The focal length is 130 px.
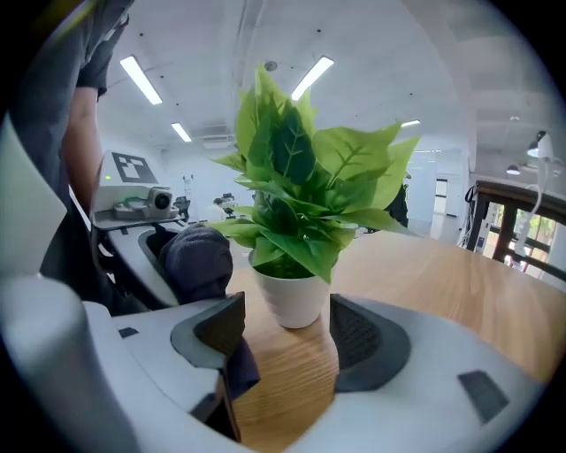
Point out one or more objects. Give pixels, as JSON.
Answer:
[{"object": "cloth", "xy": [195, 262]}, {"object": "white pot", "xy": [293, 295]}]

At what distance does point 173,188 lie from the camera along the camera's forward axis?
4328mm

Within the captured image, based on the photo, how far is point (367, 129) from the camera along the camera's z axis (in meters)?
4.090
